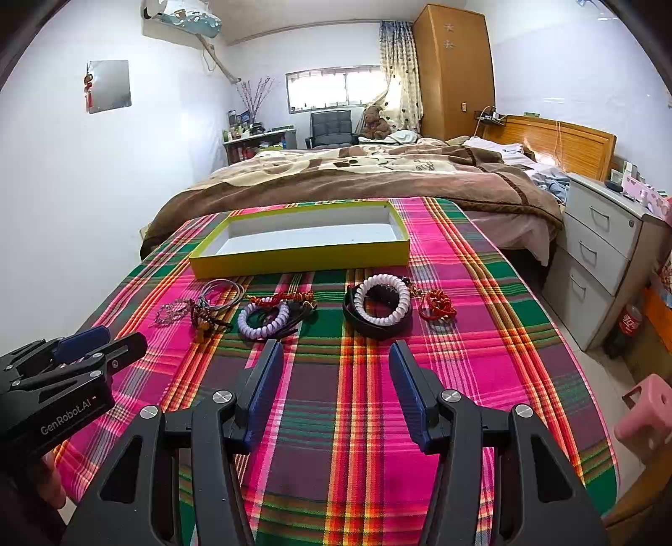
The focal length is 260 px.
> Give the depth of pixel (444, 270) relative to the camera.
11.0 inches
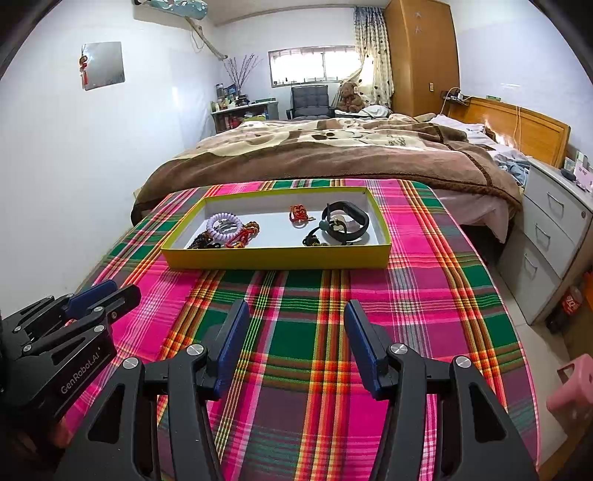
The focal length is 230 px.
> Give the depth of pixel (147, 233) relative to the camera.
14.4 inches
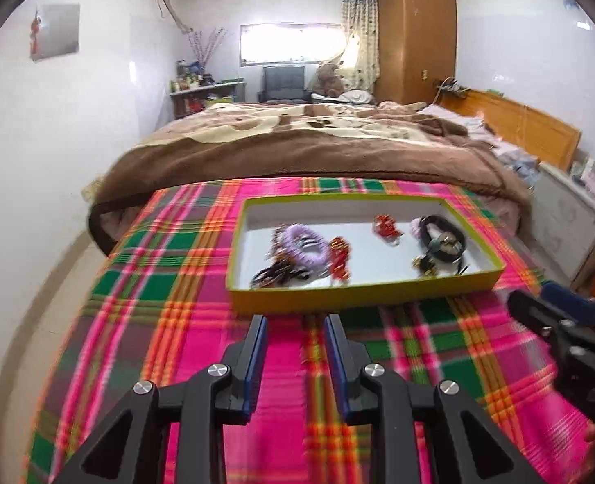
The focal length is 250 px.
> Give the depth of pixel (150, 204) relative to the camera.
14.8 inches
